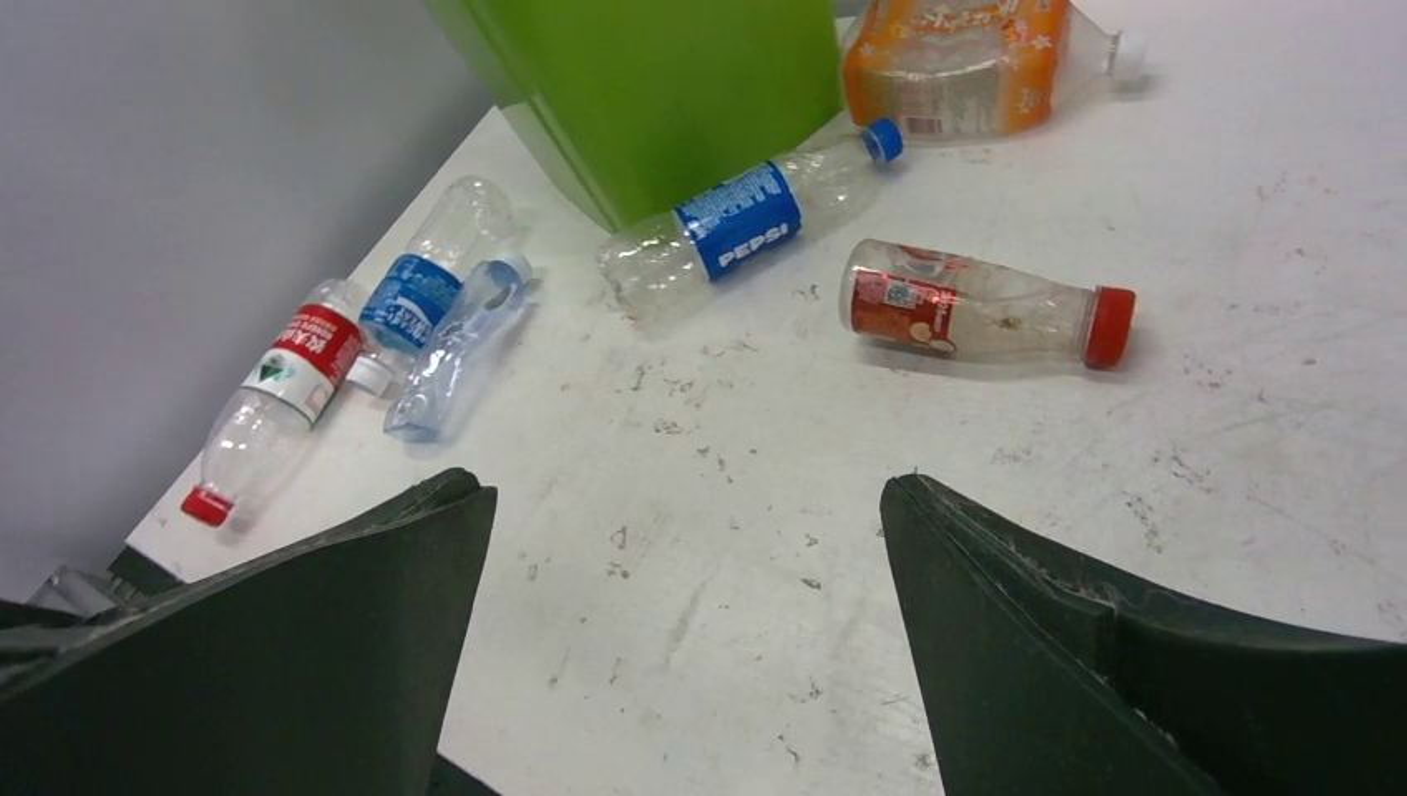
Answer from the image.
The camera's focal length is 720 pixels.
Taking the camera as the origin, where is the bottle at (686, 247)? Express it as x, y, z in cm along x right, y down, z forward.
(-0.9, -10.2, 49.7)
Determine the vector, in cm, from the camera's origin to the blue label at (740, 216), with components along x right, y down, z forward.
(2.9, -12.4, 49.4)
